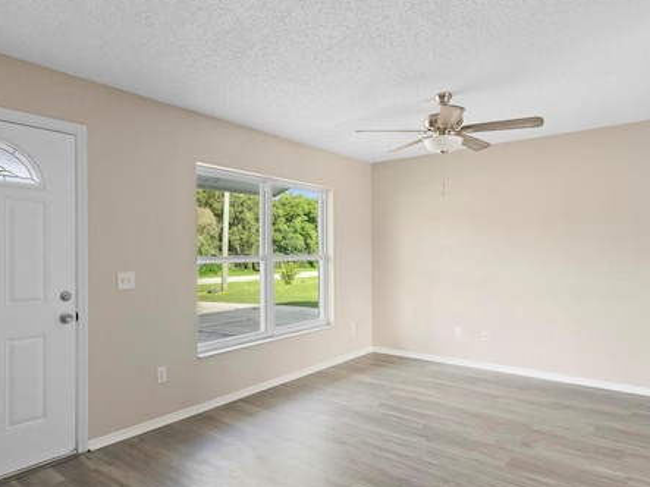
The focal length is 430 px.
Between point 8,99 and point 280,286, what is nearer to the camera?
point 8,99

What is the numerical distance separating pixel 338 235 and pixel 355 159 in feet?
3.50

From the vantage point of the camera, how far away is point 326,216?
17.6ft

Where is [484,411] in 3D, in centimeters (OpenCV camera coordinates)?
(137, 144, 369)

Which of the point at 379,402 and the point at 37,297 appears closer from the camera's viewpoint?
the point at 37,297

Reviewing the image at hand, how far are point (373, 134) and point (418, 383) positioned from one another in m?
2.62

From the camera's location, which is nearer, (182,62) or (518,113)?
(182,62)

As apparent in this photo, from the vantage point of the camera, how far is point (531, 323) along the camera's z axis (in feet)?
15.5

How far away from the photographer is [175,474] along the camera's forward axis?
105 inches

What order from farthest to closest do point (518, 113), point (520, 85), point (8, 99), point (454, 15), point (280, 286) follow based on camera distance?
1. point (280, 286)
2. point (518, 113)
3. point (520, 85)
4. point (8, 99)
5. point (454, 15)

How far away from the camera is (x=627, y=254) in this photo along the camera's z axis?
422 centimetres

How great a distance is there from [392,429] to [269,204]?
248 cm

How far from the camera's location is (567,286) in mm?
4533

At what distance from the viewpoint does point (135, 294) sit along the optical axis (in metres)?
3.29

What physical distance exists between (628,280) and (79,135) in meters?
4.94

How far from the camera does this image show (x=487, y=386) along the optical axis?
437 centimetres

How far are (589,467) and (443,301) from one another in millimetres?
2705

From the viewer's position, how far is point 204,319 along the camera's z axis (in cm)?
395

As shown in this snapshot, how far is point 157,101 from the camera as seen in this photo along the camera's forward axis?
3.45 meters

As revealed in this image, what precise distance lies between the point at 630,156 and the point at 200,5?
4145 mm

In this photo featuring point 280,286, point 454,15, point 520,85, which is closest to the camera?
point 454,15

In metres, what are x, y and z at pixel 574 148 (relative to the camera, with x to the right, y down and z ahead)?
(2.59, -0.98, 4.49)

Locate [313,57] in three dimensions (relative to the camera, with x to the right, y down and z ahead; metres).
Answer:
(-0.07, -1.16, 2.70)
